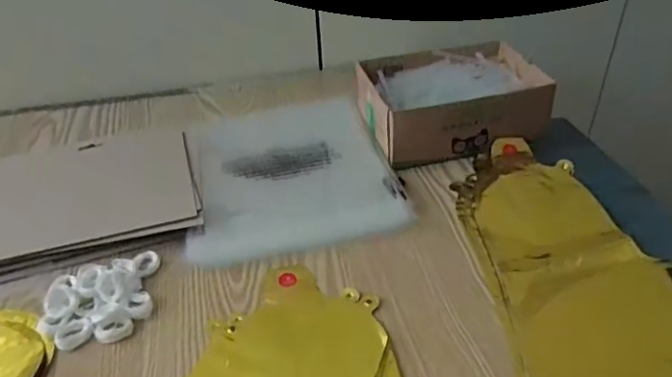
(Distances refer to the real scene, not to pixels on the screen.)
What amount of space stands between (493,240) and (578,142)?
0.194 meters

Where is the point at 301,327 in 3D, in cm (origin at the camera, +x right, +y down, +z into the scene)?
(-2.7, 10.9, 44.2)

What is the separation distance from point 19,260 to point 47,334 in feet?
0.303

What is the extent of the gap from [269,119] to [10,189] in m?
0.294

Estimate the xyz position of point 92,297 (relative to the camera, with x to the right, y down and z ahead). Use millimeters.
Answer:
(-200, 90, 462)

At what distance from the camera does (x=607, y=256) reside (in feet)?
1.520

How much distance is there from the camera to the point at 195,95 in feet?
2.487

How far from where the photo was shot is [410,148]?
58.5cm

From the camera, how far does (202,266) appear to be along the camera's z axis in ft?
1.644

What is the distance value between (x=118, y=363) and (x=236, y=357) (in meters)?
0.089

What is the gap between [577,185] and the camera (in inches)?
21.20

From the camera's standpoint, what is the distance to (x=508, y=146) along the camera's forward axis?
1.949 ft

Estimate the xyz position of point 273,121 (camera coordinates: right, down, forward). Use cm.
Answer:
(-7.6, -8.2, 68.8)

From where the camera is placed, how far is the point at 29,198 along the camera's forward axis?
0.586 m

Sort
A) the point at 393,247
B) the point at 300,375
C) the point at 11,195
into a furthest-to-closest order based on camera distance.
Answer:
the point at 11,195
the point at 393,247
the point at 300,375

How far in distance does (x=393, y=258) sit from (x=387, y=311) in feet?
0.193

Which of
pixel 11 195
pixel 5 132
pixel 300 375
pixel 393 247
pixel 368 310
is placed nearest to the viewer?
pixel 300 375

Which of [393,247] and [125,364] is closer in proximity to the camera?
[125,364]

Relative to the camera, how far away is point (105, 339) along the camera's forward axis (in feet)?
1.434

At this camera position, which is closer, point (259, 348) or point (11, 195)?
point (259, 348)

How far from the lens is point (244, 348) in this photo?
0.428m

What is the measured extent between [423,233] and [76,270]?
30.9 cm
